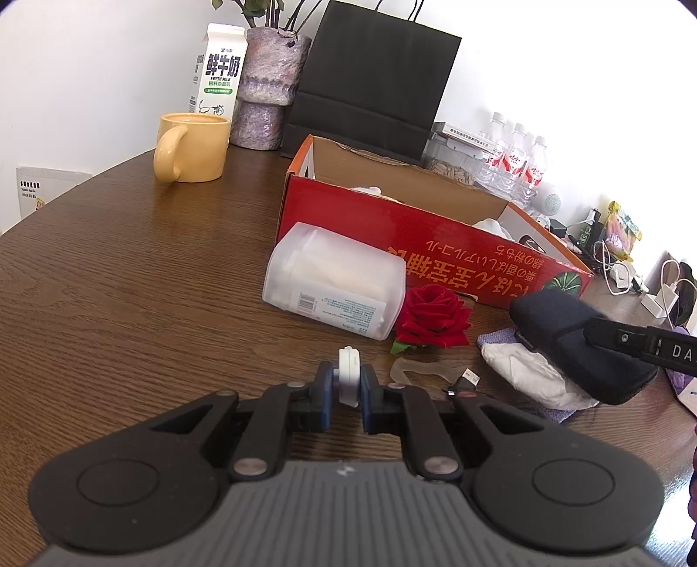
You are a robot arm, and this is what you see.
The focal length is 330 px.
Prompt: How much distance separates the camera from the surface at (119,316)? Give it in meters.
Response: 0.161 m

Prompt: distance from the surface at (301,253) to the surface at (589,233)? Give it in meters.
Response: 0.871 m

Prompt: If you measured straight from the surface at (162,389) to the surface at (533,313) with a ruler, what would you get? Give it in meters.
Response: 0.236 m

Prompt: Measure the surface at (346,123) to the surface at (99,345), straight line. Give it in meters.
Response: 0.534 m

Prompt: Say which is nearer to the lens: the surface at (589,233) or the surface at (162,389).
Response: the surface at (162,389)

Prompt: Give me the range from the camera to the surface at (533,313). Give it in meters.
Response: 0.205 m

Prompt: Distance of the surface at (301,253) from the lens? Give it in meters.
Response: 0.193 m

